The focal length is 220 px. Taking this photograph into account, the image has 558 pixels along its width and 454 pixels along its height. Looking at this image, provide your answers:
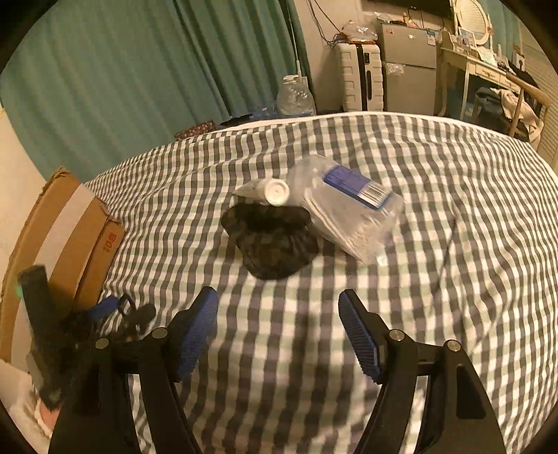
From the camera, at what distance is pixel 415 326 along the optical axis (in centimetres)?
12.5

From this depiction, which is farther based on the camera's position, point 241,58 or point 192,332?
point 241,58

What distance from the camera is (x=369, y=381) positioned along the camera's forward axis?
0.369ft

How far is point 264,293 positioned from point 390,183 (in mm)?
156

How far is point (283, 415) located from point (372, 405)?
0.205 feet

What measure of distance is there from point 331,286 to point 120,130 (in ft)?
3.917

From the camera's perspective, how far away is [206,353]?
149mm

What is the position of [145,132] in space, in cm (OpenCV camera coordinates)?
(-75.6, -58.0, 94.9)

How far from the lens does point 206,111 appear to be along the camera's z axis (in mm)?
1575

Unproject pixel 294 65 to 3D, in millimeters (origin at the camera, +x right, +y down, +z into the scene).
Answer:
(133, -1360, 1342)

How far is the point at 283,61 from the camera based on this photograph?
4.393ft

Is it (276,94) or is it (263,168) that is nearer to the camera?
(263,168)

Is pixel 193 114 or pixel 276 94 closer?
pixel 193 114

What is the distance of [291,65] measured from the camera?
1.348m

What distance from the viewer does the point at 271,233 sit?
6.17 inches

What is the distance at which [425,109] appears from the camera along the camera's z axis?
41.94 inches

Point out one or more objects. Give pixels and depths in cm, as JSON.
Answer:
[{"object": "dark pouch", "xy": [275, 241], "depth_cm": 15.8}]

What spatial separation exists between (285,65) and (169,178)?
169.7 cm
